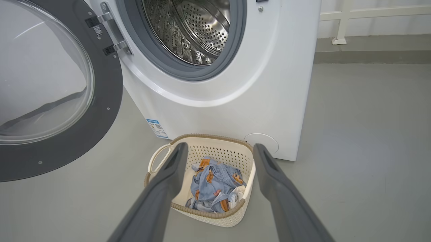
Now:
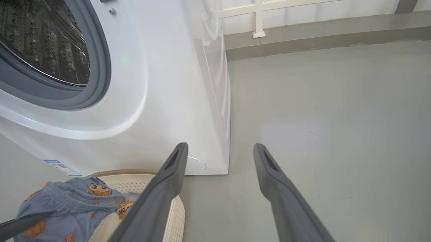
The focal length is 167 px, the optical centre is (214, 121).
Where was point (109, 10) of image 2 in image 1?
[259, 8]
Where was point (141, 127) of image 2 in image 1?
[240, 102]
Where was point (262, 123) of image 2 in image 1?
[334, 126]
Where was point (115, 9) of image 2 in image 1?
[264, 8]
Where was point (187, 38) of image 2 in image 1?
[313, 34]
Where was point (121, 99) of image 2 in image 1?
[232, 78]
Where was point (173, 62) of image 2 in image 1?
[293, 51]
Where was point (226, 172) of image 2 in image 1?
[294, 159]
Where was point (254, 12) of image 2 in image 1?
[338, 19]
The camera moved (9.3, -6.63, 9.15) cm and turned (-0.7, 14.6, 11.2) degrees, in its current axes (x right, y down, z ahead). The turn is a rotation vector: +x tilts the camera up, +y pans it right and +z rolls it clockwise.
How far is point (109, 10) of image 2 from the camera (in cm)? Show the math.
In image 1: (259, 8)
Lens distortion: small
Without the rotation = (259, 8) rotated by (0.7, -14.6, -11.2) degrees = (193, 5)
Shift in x = 193 - 109 = 84 px
Pixels from centre = 193 - 214 = -21 px
Depth = (focal length * move right - pixels from centre * move ahead) / shift = (167 * 9.3 - (-21) * 9.15) / 84 = (1553.1 - (-192.15)) / 84 = 1745.25 / 84 = 20.8 cm
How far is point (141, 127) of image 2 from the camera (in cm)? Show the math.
In image 1: (240, 102)
Lens distortion: small
Without the rotation = (240, 102) rotated by (0.7, -14.6, -11.2) degrees = (193, 99)
Shift in x = 193 - 141 = 52 px
Pixels from centre = 193 - 214 = -21 px
Depth = (focal length * move right - pixels from centre * move ahead) / shift = (167 * 9.3 - (-21) * 9.15) / 52 = (1553.1 - (-192.15)) / 52 = 1745.25 / 52 = 33.6 cm
